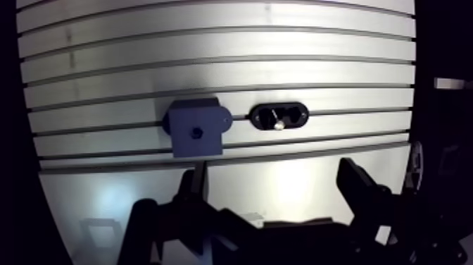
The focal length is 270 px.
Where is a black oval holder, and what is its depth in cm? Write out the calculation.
Position in the image: (279, 116)
Opposite edges: (247, 117), (308, 114)
Span in the image = sqrt((308 - 247)^2 + (117 - 114)^2) = 61 px
Real span: about 10.7 cm
Depth = focal length * real span / span in the image = 270 * 10.7 / 61 = 47.4 cm
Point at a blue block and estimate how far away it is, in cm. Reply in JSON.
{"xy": [196, 128], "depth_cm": 39.8}
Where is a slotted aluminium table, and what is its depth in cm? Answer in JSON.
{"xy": [210, 43], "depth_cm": 42.1}
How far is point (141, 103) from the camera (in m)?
0.441
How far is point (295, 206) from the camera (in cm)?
51.5
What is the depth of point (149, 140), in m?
0.462
